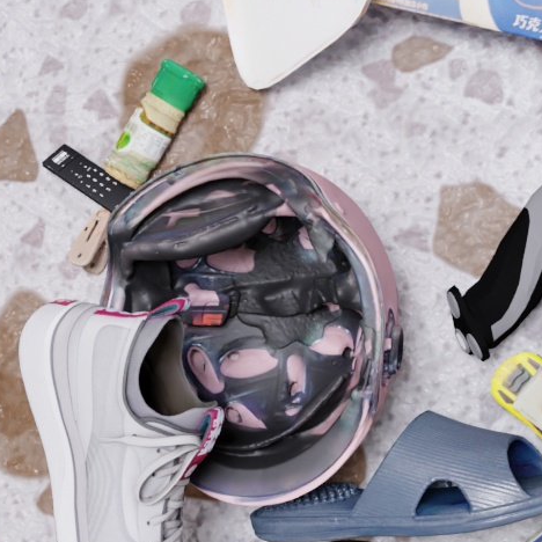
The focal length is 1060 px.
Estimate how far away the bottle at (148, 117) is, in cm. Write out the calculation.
Endpoints: (186, 68), (119, 182)
Physical span ≈ 11.3 cm
Apparent span = √((186 - 119)² + (182 - 68)²) = 132 px
Distance from the camera = focal length · physical span / apparent span = 1060 · 11.3 / 132 = 90.7 cm
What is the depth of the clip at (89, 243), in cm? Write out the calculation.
Endpoints: (101, 208), (80, 267)
Physical span ≈ 5.5 cm
Apparent span = √((101 - 80)² + (267 - 208)²) = 63 px
Distance from the camera = focal length · physical span / apparent span = 1060 · 5.5 / 63 = 92.5 cm
